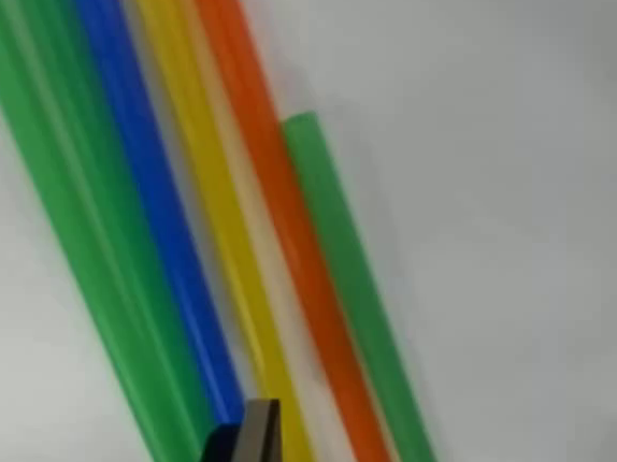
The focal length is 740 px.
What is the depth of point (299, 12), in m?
0.136
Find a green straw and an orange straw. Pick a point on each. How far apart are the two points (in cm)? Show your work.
Green straw: at (58, 118), depth ~ 14.2 cm
Orange straw: at (230, 40), depth ~ 13.5 cm
Gap across the image ~ 3.6 cm
Depth gap = 14.2 - 13.5 = 0.7 cm
Total distance = sqrt(gap across the image**2 + depth gap**2) = sqrt(3.6**2 + 0.7**2) = 3.7 cm
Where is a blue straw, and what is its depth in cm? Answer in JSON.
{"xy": [154, 161], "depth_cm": 14.4}
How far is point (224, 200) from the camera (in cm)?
14.9
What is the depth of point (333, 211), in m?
0.149
